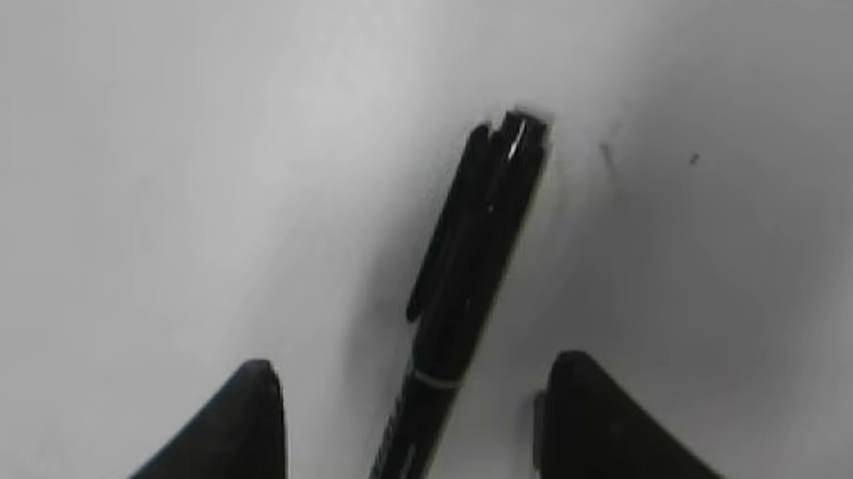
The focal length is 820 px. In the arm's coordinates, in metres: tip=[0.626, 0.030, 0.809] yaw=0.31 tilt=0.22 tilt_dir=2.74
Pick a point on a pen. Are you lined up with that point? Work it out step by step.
Pen: pixel (438, 382)
Going straight down, the gripper lands at: (430, 374)
Offset right in the picture ≈ 0.002 m
Offset up in the picture ≈ -0.002 m
Picture right, in the arm's axes = (cos(yaw), sin(yaw)) = (cos(0.31), sin(0.31)) = (0.952, 0.305)
Picture up, in the arm's axes = (-sin(yaw), cos(yaw)) = (-0.305, 0.952)
Move = offset right × picture right + offset up × picture up = 0.002 × (0.952, 0.305) + (-0.002) × (-0.305, 0.952) = (0.003, -0.001) m
Target = tip + move = (0.626, 0.030) + (0.003, -0.001) = (0.629, 0.029) m
Distance to move = √(0.003² + (-0.001)²) = 0.003 m
Lined up (within 0.02 m)? 0.003 < 0.02, so yes
